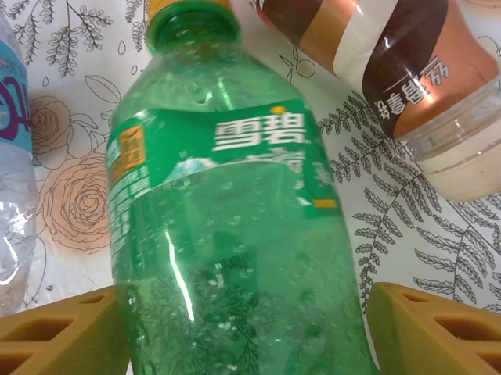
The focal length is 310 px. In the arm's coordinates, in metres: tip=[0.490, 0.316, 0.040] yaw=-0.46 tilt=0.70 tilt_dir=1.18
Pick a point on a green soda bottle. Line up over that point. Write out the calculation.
Green soda bottle: pixel (226, 233)
Where the gripper would land: (253, 299)
Offset right in the picture ≈ -0.004 m
Offset up in the picture ≈ 0.016 m
Picture right, in the arm's axes = (cos(yaw), sin(yaw)) = (cos(-0.46), sin(-0.46)) = (0.896, -0.444)
Picture up, in the arm's axes = (-sin(yaw), cos(yaw)) = (0.444, 0.896)
Move = offset right * picture right + offset up * picture up = -0.004 * (0.896, -0.444) + 0.016 * (0.444, 0.896) = (0.004, 0.016) m
Goal = tip + move = (0.490, 0.316) + (0.004, 0.016) = (0.494, 0.332) m
Distance to move = sqrt(0.004^2 + 0.016^2) = 0.016 m
Lined up before moving (within 0.02 m)? 0.016 < 0.02, so yes
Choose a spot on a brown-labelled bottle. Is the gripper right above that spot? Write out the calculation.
Brown-labelled bottle: pixel (391, 69)
Where the gripper would land: (253, 299)
Offset right in the picture ≈ 0.040 m
Offset up in the picture ≈ 0.065 m
Picture right, in the arm's axes = (cos(yaw), sin(yaw)) = (cos(-0.46), sin(-0.46)) = (0.896, -0.444)
Picture up, in the arm's axes = (-sin(yaw), cos(yaw)) = (0.444, 0.896)
Move = offset right * picture right + offset up * picture up = 0.040 * (0.896, -0.444) + 0.065 * (0.444, 0.896) = (0.065, 0.040) m
Goal = tip + move = (0.490, 0.316) + (0.065, 0.040) = (0.555, 0.356) m
Distance to move = sqrt(0.065^2 + 0.040^2) = 0.076 m
Lined up (within 0.02 m)? 0.076 >= 0.02, so no
